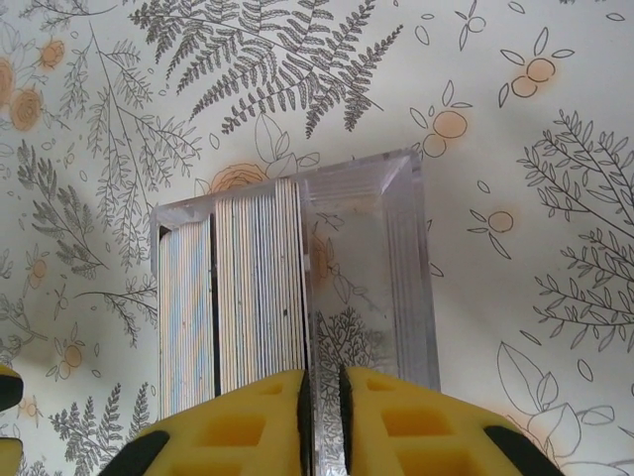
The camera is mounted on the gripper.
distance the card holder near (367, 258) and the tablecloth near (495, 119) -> 7.3 cm
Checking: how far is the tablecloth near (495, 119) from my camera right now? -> 14.8 cm
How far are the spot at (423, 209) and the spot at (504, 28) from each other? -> 7.7 cm
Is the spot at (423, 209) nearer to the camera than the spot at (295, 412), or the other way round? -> the spot at (295, 412)
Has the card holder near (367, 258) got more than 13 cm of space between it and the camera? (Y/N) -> Y
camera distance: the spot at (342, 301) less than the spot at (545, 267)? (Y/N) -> N
